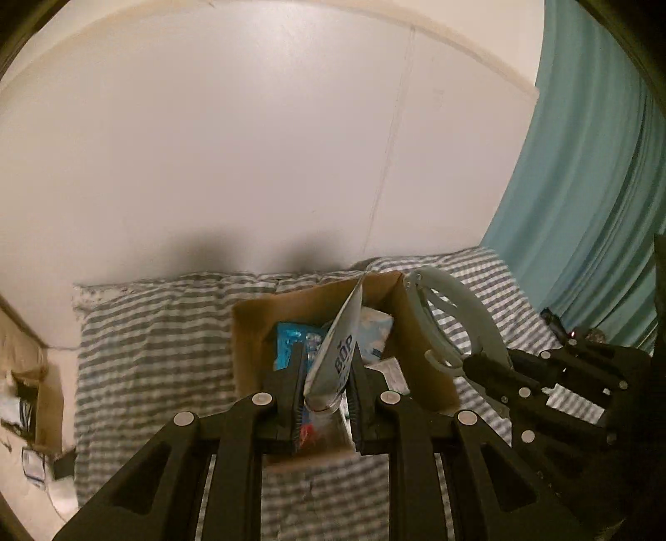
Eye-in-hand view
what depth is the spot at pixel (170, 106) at 20.6 cm
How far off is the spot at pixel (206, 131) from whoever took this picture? 23.9 cm
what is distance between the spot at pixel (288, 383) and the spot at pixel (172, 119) 31.8 cm
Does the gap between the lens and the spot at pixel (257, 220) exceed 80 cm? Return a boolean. False
